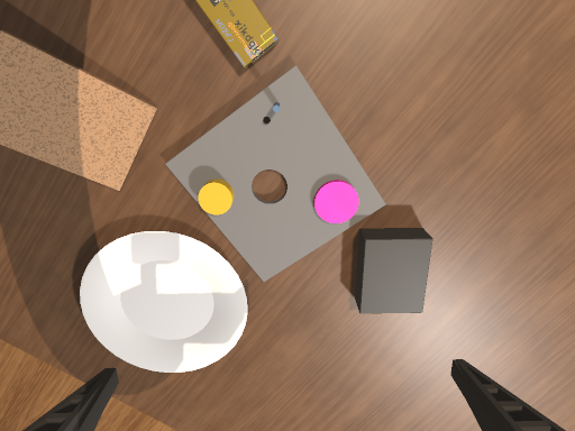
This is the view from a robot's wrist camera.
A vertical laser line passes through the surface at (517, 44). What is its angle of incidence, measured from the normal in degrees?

0

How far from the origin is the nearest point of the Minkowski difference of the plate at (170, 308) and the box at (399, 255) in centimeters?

15

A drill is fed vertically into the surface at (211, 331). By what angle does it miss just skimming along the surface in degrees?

71

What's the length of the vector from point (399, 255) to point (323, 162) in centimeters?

15

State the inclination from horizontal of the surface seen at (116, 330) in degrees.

15

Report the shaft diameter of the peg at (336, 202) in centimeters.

5

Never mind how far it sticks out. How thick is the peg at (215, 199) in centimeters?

4

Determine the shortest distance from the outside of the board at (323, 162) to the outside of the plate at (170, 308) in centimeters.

2

